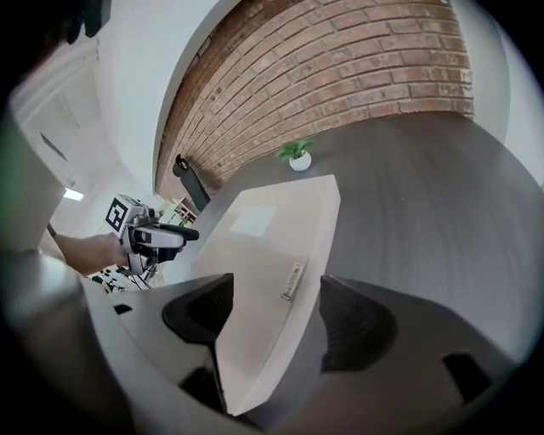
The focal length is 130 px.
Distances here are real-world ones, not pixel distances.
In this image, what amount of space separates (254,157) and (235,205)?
0.60 meters

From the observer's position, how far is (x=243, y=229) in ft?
0.69

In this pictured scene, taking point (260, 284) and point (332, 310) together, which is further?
point (260, 284)

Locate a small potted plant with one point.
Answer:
[297,156]

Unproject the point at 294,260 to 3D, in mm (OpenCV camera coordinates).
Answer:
(21, 49, 128)

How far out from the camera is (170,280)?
0.37m

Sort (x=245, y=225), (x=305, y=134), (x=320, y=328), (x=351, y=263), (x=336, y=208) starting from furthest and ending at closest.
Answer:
1. (x=305, y=134)
2. (x=245, y=225)
3. (x=336, y=208)
4. (x=351, y=263)
5. (x=320, y=328)

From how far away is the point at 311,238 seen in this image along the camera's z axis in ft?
0.44

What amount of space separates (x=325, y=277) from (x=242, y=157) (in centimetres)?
90.6

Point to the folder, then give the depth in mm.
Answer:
(263, 255), 153 mm

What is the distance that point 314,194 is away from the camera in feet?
0.59

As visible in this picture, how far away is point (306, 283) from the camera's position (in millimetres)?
114

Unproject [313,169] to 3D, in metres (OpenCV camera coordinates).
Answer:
(0.107, -0.123, 0.338)

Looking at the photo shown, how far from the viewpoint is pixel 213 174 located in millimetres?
1142

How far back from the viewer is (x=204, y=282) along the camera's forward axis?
64mm

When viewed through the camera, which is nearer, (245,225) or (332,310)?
(332,310)

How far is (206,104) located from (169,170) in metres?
1.46

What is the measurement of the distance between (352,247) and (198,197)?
52.93 inches

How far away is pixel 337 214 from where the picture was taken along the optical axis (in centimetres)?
20.0

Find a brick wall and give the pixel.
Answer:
(340, 59)
